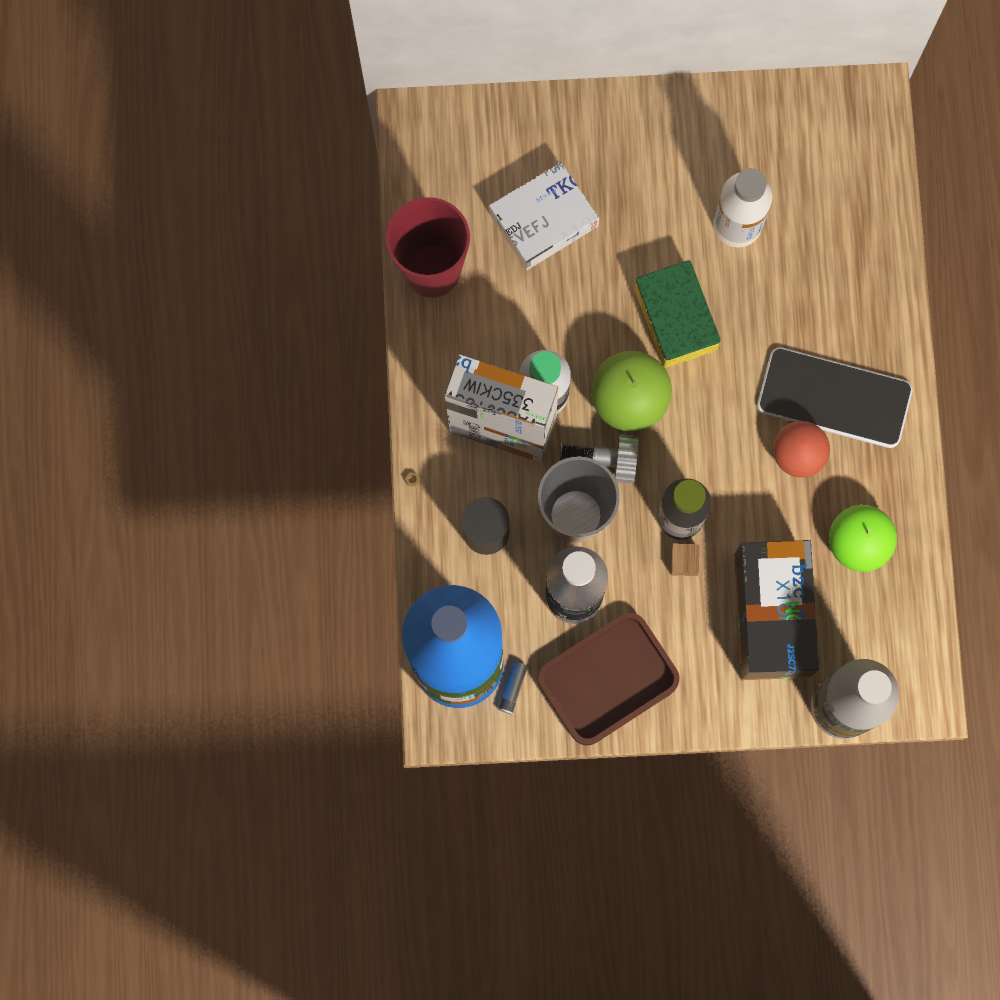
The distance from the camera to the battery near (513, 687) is 2.13 m.
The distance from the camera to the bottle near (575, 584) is 1.98 m.
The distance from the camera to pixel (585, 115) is 2.25 m.
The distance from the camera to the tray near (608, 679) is 2.14 m.
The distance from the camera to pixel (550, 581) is 2.03 m.
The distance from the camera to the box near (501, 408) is 2.02 m.
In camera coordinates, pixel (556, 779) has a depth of 2.73 m.
